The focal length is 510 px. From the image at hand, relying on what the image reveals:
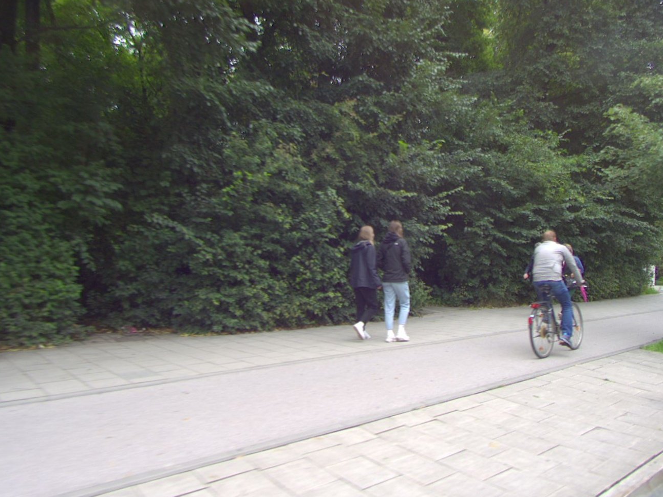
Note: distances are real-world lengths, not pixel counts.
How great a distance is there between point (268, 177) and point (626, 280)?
15395mm

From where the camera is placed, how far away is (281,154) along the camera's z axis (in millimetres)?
8615

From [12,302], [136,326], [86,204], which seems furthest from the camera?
[136,326]

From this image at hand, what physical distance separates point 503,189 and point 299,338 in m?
8.24

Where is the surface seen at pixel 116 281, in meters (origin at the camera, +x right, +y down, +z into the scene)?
(-3.51, 0.51, 8.25)

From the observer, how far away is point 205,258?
8088mm

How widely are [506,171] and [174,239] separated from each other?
9503mm

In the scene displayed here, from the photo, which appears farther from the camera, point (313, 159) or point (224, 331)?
point (313, 159)

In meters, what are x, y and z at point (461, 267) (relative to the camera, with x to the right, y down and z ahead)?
(3.41, 0.48, 13.48)

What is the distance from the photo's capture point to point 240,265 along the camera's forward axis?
26.7 ft

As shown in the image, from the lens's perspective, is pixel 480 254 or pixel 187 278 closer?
pixel 187 278

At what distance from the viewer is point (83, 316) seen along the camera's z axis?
8841 mm

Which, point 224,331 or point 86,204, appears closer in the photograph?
point 86,204

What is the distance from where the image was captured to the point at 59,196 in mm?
8102

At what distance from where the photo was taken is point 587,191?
1631 centimetres

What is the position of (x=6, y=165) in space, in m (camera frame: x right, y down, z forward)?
(-4.53, -1.11, 7.06)

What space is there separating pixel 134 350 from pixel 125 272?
229 cm

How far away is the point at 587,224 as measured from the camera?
15.9 meters

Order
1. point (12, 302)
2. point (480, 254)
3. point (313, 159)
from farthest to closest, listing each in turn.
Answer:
point (480, 254) → point (313, 159) → point (12, 302)

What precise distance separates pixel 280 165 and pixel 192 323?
9.65 ft

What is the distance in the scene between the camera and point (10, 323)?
6610 mm

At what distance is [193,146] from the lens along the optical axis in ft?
28.0

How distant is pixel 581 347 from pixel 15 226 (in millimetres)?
8215
